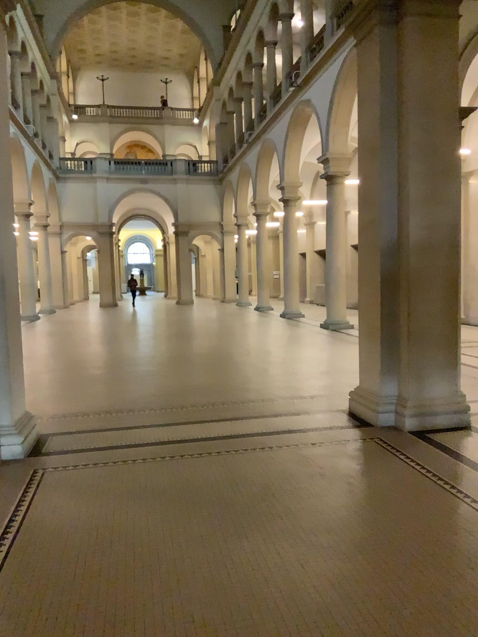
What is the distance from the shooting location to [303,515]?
337 centimetres

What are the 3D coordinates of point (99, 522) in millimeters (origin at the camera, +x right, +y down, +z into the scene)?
(-872, 1330, 3336)

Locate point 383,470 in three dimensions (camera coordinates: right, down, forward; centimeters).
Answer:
(112, 122, 408)

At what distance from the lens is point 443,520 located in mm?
3256

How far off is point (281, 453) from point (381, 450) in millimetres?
849

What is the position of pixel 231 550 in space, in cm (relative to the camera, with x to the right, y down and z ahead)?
(-4, 134, 297)

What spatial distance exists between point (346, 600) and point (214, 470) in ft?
6.05

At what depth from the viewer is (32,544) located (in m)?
3.07

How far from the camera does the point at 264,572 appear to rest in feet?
8.99

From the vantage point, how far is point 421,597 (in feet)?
8.17

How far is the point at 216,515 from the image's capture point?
134 inches

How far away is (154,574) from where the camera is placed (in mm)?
2744

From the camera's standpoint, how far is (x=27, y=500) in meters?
3.65

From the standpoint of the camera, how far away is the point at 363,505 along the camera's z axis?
3488 millimetres
